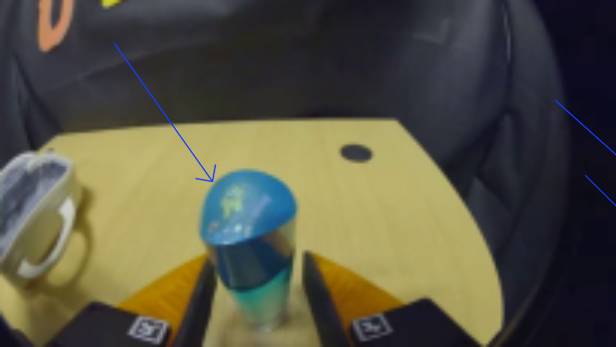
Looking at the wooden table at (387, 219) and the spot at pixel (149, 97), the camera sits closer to the wooden table at (387, 219).
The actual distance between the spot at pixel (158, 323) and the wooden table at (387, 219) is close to 306 mm.
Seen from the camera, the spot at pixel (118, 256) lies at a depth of 253 mm.
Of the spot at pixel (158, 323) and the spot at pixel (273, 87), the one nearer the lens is the spot at pixel (158, 323).
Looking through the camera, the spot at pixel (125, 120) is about 608 mm away.
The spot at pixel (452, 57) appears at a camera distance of 550 mm.
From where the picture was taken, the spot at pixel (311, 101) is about 614 mm away.
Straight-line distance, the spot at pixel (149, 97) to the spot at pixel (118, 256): 502 mm.
